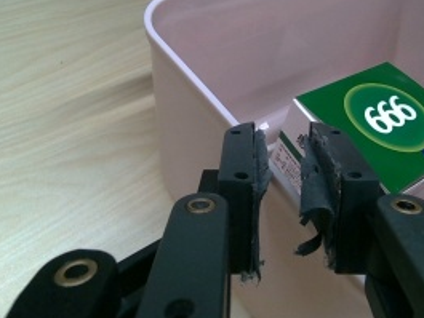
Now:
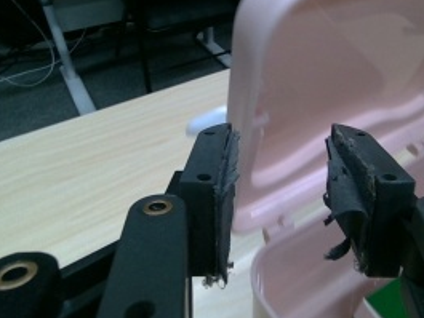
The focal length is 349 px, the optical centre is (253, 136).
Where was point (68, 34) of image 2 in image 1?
out of view
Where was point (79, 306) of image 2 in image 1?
on the gripper
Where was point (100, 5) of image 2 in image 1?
out of view
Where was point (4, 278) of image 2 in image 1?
on the gripper
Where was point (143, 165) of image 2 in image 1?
out of view
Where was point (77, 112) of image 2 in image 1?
out of view
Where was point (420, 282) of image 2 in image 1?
on the gripper
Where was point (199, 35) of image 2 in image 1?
out of view
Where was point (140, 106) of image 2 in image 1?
out of view
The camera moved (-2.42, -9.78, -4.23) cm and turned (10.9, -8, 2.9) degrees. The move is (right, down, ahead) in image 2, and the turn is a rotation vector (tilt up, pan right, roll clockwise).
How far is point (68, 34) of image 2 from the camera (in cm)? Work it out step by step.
Same point in image 1: out of view, so can't triangulate
Depth ≈ 172.3 cm
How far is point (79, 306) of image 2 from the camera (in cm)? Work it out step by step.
Same point in image 1: it moves with the camera, so can't triangulate
Depth ≈ 6.0 cm
